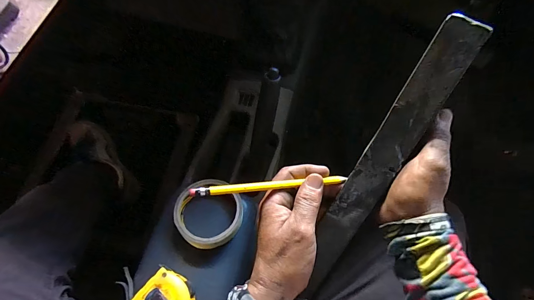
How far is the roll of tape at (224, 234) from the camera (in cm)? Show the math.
Edges: (173, 214), (243, 214)
Actual span across the line of sight ≈ 9.3 cm
Apparent span = 243 - 173 = 70 px
Focal length ≈ 290 px
Distance = focal length · actual span / apparent span = 290 · 9.3 / 70 = 38.5 cm
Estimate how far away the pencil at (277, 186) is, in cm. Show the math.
Edges: (188, 192), (347, 178)
Actual span across the line of sight ≈ 16.1 cm
Apparent span = √((347 - 188)² + (192 - 178)²) = 160 px
Distance = focal length · actual span / apparent span = 290 · 16.1 / 160 = 29.2 cm
